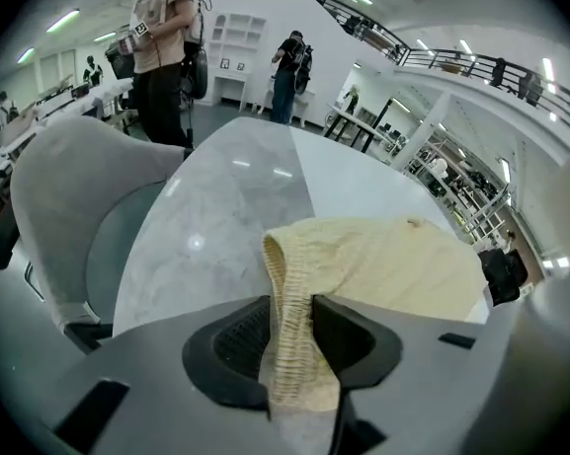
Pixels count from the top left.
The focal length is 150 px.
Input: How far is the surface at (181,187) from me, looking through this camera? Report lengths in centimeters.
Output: 16.2 centimeters
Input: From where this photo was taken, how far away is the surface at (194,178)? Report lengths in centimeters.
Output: 17.6 centimeters
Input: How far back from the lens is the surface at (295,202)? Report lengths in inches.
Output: 8.1 inches
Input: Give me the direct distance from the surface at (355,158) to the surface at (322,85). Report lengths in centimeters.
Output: 345.8 centimeters
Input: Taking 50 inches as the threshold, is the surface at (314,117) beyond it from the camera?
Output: yes
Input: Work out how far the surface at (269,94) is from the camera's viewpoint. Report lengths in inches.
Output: 92.9 inches
